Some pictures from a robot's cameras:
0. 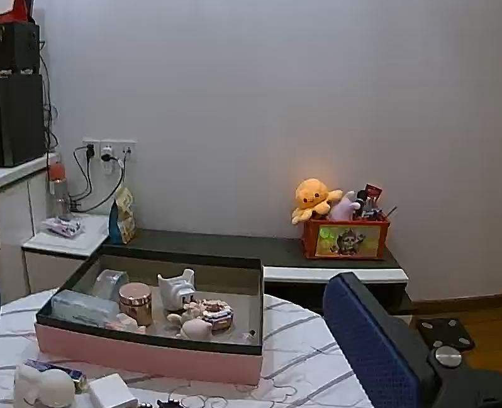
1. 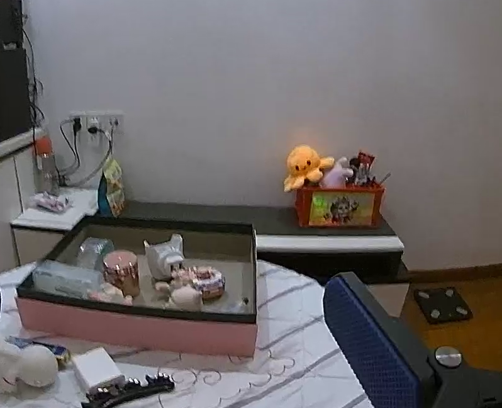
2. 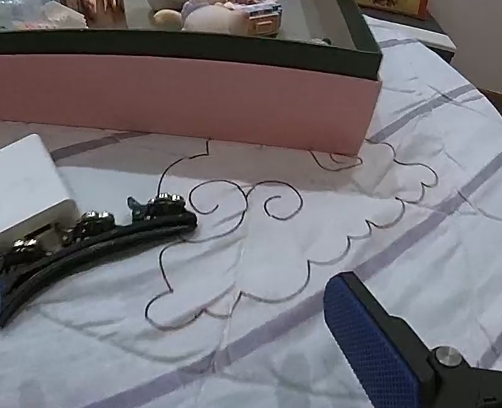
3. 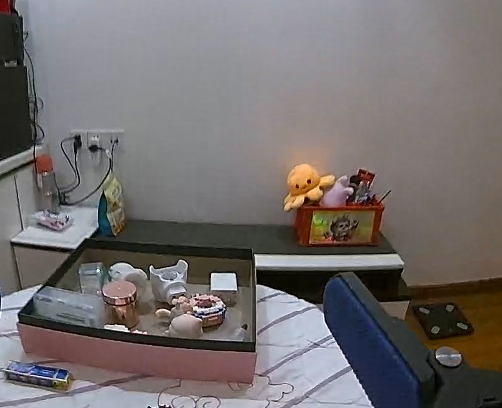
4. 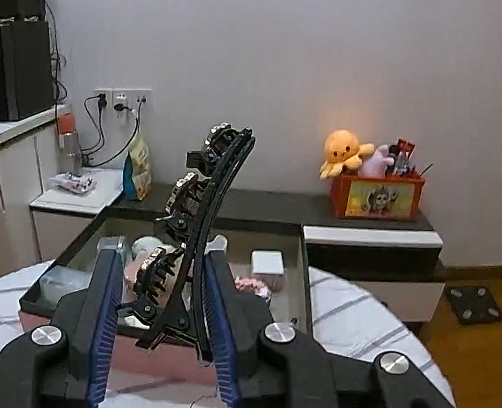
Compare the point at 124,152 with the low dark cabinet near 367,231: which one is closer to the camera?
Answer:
The low dark cabinet near 367,231
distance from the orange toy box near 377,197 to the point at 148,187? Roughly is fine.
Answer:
0.8 m
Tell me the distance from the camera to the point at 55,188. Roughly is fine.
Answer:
1.3 m
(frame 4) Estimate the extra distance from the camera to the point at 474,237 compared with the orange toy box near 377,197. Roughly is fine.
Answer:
0.3 m
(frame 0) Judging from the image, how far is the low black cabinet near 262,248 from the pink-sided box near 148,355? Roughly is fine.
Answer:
1.1 m
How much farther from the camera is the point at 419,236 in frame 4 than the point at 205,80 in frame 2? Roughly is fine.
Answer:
1.1 m
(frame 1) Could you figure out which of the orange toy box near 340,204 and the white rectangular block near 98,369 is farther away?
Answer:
The orange toy box
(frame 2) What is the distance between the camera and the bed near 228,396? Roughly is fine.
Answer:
0.1 m
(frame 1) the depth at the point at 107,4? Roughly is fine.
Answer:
1.3 m
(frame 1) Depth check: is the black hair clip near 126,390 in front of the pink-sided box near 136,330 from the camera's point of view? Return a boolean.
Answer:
True
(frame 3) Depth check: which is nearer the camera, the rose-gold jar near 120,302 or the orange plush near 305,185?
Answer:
The rose-gold jar
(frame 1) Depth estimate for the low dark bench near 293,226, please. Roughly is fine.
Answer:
1.4 m
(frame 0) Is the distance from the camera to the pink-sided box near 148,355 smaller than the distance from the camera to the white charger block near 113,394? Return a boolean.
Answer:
False
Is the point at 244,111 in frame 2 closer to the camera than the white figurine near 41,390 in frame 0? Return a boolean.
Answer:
True
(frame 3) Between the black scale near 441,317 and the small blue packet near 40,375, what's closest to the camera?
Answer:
The small blue packet
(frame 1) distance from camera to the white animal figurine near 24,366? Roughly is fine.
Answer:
0.3 m
